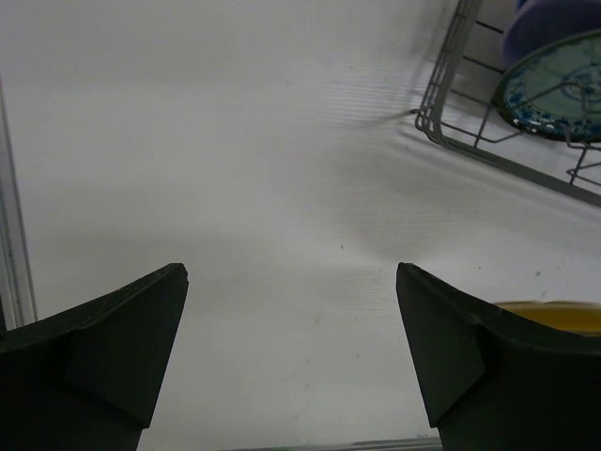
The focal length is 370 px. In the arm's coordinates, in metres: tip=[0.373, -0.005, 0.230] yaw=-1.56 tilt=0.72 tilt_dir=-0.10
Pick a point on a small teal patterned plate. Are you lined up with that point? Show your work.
Small teal patterned plate: at (547, 96)
Going straight down, the gripper lands at: (276, 208)
Error right in the image: about 0.235 m
Error up in the image: about 0.097 m
Image right, in the arm's axes = (cos(yaw), sin(yaw)) = (cos(-1.56), sin(-1.56)) = (0.011, -1.000)
Image up, in the arm's axes = (-sin(yaw), cos(yaw)) = (1.000, 0.011)
Move = error right * image right + error up * image up = 0.235 * (0.011, -1.000) + 0.097 * (1.000, 0.011) = (0.100, -0.234) m
New position = tip + move = (0.373, -0.005) + (0.100, -0.234) = (0.473, -0.239) m
Distance to move = sqrt(0.100^2 + (-0.234)^2) = 0.254 m
Lined up (within 0.02 m)? 0.254 >= 0.02, so no
